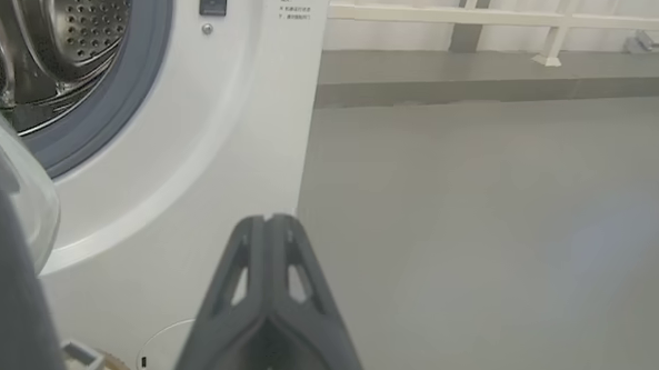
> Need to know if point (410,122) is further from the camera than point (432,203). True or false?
true
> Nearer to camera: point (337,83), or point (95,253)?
point (95,253)
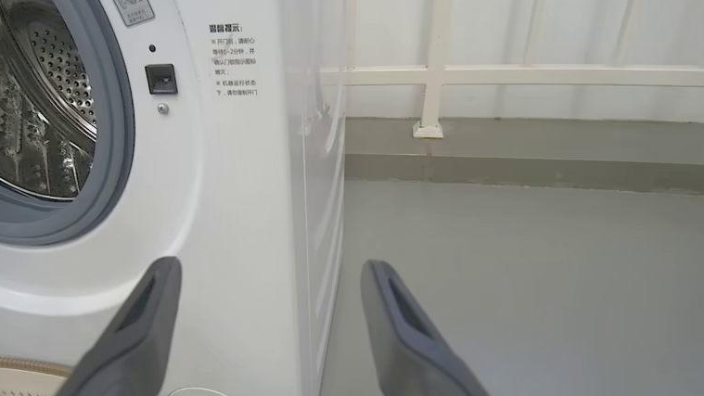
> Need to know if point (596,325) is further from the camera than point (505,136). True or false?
false
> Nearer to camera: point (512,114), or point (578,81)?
point (578,81)
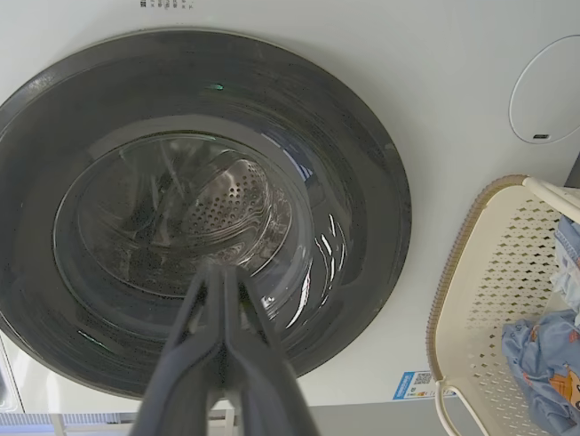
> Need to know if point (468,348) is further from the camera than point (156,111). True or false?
true
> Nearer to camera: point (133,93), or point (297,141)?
point (133,93)
